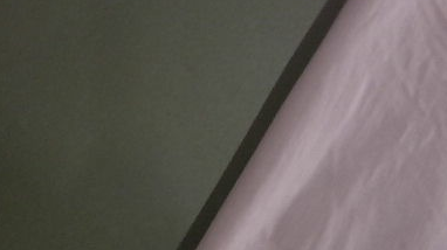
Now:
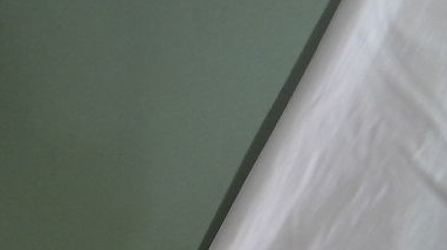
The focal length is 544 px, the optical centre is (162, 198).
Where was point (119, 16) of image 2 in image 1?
[103, 105]
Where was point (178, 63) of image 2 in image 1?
[178, 173]
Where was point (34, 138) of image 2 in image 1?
out of view
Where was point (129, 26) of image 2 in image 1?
[115, 119]
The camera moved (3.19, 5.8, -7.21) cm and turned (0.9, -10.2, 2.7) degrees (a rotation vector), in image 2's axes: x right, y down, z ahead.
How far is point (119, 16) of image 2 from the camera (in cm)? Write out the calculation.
Same point in image 1: (103, 105)
Lens distortion: small
Corrected for the turn = (103, 105) rotated by (-0.9, 10.2, -2.7) degrees = (196, 115)
Disparity in y = 115 - 16 = 99 px
Pixels from centre = 115 - 198 = -83 px
Depth = (focal length * move down - pixels from centre * move ahead) / disparity = (544 * 5.8 - (-83) * (-7.21)) / 99 = (3155.2 - 598.43) / 99 = 2556.77 / 99 = 25.8 cm
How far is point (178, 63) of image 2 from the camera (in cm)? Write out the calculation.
Same point in image 1: (178, 173)
Lens distortion: small
Corrected for the turn = (178, 173) rotated by (-0.9, 10.2, -2.7) degrees = (275, 178)
Disparity in y = 178 - 63 = 115 px
Pixels from centre = 178 - 198 = -20 px
Depth = (focal length * move down - pixels from centre * move ahead) / disparity = (544 * 5.8 - (-20) * (-7.21)) / 115 = (3155.2 - 144.2) / 115 = 3011 / 115 = 26.2 cm
